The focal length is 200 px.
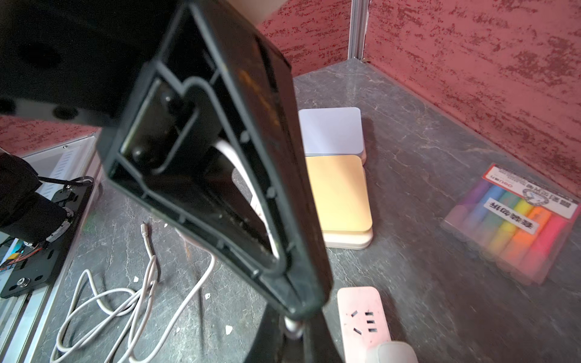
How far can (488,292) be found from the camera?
0.734ft

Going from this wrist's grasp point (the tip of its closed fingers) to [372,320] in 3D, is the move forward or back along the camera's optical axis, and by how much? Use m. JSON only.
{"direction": "forward", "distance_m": 0.106}

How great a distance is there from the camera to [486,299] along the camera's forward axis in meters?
0.220

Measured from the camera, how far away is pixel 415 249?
0.261 m

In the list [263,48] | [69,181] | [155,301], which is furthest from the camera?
[69,181]

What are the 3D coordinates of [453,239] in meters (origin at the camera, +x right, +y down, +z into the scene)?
(0.215, 0.074, 0.262)

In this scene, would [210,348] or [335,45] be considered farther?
[335,45]

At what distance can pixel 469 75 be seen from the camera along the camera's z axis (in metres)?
0.374

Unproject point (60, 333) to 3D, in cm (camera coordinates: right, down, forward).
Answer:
(-28.2, 18.1, 25.3)

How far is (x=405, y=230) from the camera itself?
0.278 m

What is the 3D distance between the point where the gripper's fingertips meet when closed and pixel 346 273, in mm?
187

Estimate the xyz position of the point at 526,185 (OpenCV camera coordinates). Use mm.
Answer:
(323, 10, 274)

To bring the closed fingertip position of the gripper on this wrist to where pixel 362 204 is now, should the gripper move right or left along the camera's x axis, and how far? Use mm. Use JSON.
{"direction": "right", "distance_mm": 100}

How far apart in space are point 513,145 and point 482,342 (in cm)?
31.3

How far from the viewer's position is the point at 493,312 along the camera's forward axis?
213 mm

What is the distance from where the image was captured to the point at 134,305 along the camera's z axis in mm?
268

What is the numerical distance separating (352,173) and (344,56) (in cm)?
51.7

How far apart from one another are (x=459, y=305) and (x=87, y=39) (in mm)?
332

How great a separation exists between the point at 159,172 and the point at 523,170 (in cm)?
47.0

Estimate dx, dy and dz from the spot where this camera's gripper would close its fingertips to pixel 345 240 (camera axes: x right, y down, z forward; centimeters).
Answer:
(7.4, 2.4, 16.5)

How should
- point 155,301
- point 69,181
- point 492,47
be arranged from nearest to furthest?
point 155,301, point 492,47, point 69,181

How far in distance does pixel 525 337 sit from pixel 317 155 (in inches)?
11.58

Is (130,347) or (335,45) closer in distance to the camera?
(130,347)

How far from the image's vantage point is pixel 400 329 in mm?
215

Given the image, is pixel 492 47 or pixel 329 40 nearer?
pixel 492 47

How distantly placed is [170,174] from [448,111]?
0.546 metres

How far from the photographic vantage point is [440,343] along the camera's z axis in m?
0.204
